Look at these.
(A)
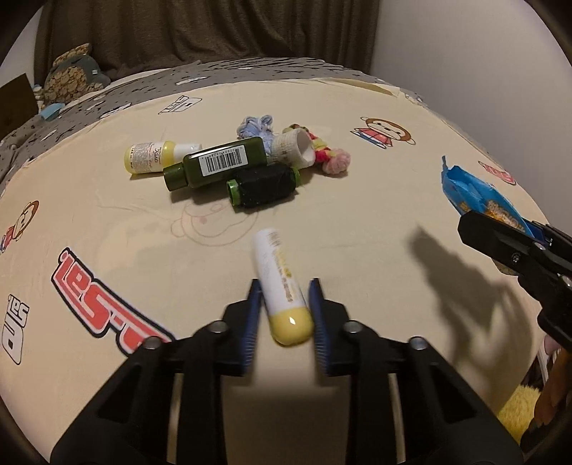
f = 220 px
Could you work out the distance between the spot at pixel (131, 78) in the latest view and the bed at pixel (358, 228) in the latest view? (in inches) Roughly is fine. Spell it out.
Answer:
fifty-eight inches
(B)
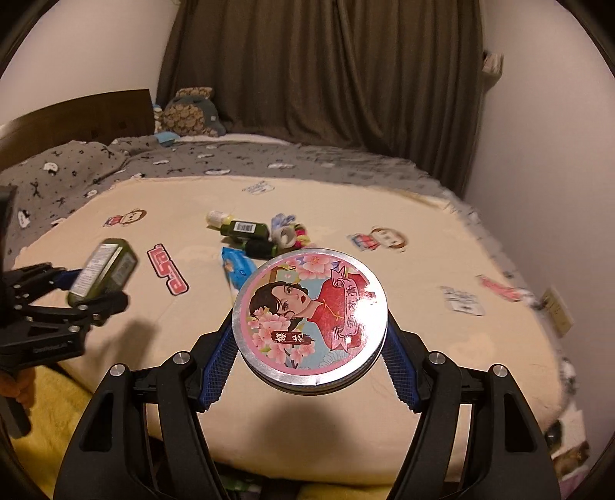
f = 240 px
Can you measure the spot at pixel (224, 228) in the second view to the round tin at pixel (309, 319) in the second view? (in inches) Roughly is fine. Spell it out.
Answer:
thirteen inches
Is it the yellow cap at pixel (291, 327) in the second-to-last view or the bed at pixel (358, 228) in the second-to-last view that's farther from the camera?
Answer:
the bed
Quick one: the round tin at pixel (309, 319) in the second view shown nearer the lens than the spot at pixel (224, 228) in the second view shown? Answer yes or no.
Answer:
yes
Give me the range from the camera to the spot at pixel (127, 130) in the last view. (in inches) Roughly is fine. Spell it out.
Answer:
forty-three inches
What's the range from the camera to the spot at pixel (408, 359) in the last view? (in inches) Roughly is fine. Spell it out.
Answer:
three inches
